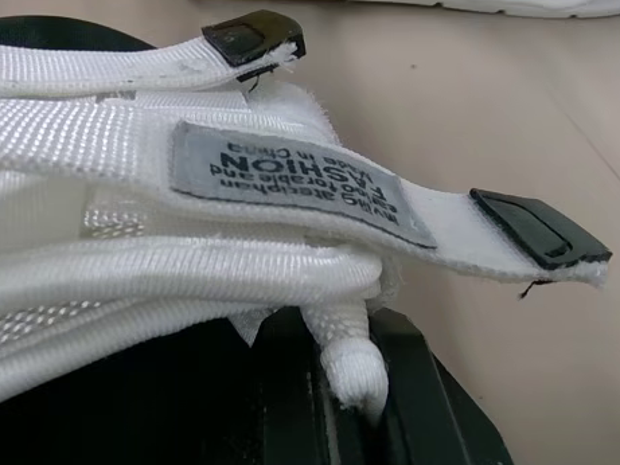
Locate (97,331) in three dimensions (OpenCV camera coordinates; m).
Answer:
(-0.028, 0.013, 0.066)

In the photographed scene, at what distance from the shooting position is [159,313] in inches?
2.68

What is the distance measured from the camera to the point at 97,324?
2.62 inches

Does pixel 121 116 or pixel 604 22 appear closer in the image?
pixel 121 116

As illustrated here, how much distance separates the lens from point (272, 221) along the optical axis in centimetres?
6.7

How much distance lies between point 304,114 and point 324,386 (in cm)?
6.8

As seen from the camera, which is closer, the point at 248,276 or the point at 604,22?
the point at 248,276

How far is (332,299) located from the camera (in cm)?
6.9

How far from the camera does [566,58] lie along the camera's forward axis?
253 millimetres

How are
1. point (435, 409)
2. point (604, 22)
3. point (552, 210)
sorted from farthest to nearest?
point (604, 22) > point (552, 210) > point (435, 409)

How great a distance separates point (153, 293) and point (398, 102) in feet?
0.542

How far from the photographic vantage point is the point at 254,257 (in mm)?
67

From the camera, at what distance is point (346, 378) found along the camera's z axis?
0.063m

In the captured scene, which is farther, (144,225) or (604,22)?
(604,22)

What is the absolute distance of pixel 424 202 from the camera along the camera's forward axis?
0.090m

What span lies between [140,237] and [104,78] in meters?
0.051

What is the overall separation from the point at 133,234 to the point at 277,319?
2.3 cm

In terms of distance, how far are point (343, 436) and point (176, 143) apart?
4.3cm

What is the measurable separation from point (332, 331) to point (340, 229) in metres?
0.013

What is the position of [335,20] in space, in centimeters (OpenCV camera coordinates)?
(1.1, -9.8, 24.9)

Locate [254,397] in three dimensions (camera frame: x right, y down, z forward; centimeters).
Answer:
(-0.7, 1.9, 6.0)

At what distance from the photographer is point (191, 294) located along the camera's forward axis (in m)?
0.066

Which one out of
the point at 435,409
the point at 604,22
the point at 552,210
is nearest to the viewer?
the point at 435,409
